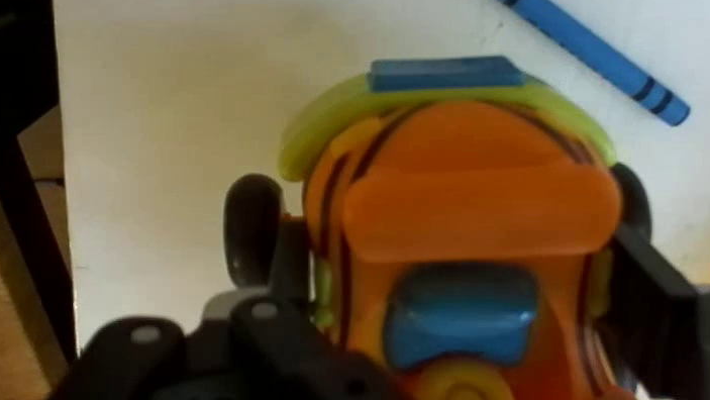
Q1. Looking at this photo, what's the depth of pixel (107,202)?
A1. Looks like 228mm.

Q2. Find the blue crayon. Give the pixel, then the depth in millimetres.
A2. (569,32), 198mm

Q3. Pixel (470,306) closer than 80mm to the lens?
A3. no

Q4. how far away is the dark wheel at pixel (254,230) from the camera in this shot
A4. The dark wheel at pixel (254,230) sits about 166mm away.

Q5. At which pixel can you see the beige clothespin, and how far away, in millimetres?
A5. This photo doesn't show any beige clothespin.

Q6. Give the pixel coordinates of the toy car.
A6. (478,217)

